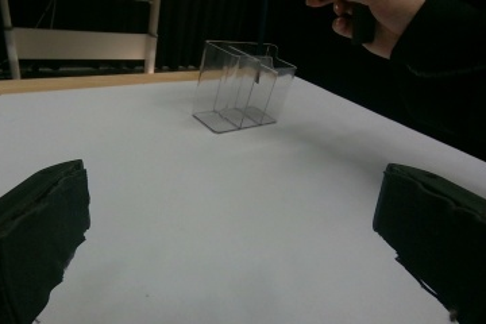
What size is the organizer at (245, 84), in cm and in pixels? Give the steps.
Physical span ≈ 13.0 cm
Edge pixels: (235, 130), (253, 42)
Apparent span = √((253 − 235)² + (130 − 42)²) = 90 px
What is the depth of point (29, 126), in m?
0.31
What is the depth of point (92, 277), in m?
0.18
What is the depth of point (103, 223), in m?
0.22
